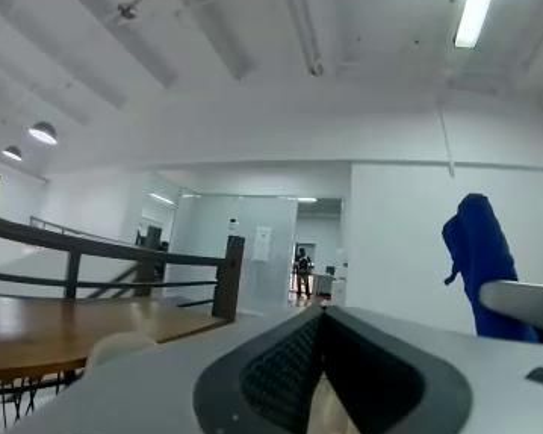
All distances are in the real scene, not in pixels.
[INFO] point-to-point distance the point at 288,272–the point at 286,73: 329 cm
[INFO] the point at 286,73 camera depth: 276 cm
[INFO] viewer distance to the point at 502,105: 161 cm
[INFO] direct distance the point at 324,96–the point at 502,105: 219 cm
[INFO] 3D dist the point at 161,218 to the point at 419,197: 476 cm
